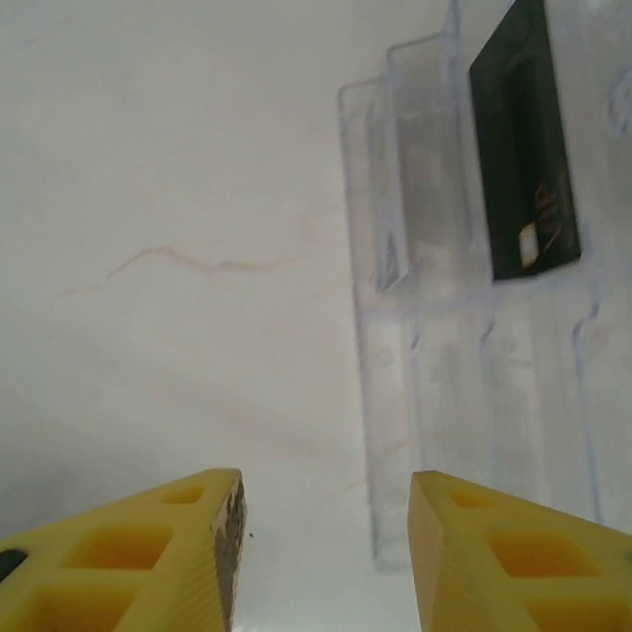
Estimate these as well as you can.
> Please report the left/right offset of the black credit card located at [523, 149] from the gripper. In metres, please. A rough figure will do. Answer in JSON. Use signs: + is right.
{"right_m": 0.06}
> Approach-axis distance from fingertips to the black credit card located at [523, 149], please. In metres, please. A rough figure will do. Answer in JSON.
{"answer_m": 0.10}
